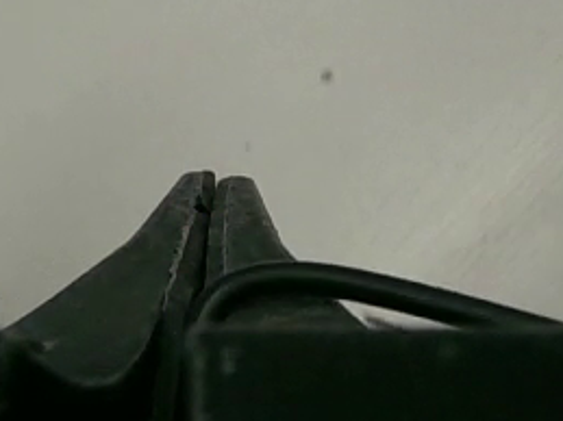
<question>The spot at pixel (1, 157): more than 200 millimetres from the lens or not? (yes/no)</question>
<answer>Yes.</answer>
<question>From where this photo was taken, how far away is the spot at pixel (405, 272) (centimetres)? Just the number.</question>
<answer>42.1</answer>
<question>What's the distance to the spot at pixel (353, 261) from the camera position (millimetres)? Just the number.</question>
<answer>425</answer>
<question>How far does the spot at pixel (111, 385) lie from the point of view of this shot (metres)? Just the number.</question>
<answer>0.054</answer>
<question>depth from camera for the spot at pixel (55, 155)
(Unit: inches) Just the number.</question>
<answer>18.0</answer>
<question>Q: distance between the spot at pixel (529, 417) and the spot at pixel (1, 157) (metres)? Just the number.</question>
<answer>0.458</answer>
